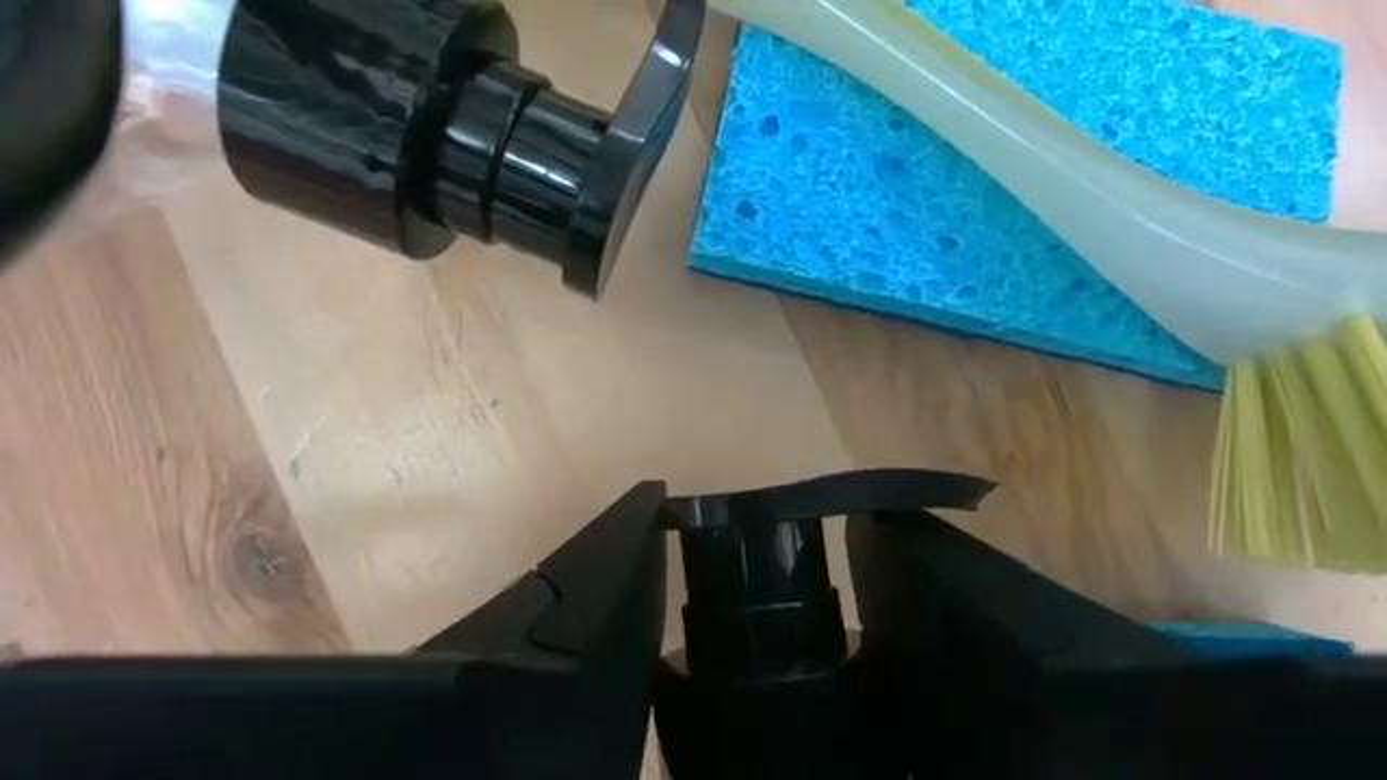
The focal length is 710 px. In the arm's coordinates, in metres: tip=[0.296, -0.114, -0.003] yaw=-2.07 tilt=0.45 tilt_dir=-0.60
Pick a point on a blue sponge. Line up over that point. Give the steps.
Blue sponge: pixel (854, 215)
Spot straight below the gripper: (762, 519)
Gap right in the image ≈ 0.014 m
Gap up in the image ≈ 0.046 m
Image right, in the arm's axes = (cos(yaw), sin(yaw)) = (cos(-2.07), sin(-2.07)) = (-0.479, -0.878)
Image up, in the arm's axes = (-sin(yaw), cos(yaw)) = (0.878, -0.479)
Move = gap right × image right + gap up × image up = 0.014 × (-0.479, -0.878) + 0.046 × (0.878, -0.479) = (0.034, -0.034) m
Target = tip + move = (0.296, -0.114) + (0.034, -0.034) = (0.330, -0.148) m
Distance to move = √(0.034² + (-0.034)²) = 0.048 m
Lined up to begin with (within 0.02 m)? 0.048 ≥ 0.02, so no
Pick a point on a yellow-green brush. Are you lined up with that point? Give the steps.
Yellow-green brush: pixel (1264, 284)
Spot straight below the gripper: (762, 519)
Gap right in the image ≈ 0.066 m
Gap up in the image ≈ 0.032 m
Image right, in the arm's axes = (cos(yaw), sin(yaw)) = (cos(-2.07), sin(-2.07)) = (-0.479, -0.878)
Image up, in the arm's axes = (-sin(yaw), cos(yaw)) = (0.878, -0.479)
Move = gap right × image right + gap up × image up = 0.066 × (-0.479, -0.878) + 0.032 × (0.878, -0.479) = (-0.004, -0.073) m
Target = tip + move = (0.296, -0.114) + (-0.004, -0.073) = (0.292, -0.187) m
Distance to move = √((-0.004)² + (-0.073)²) = 0.073 m
Lined up (within 0.02 m)? 0.073 ≥ 0.02, so no
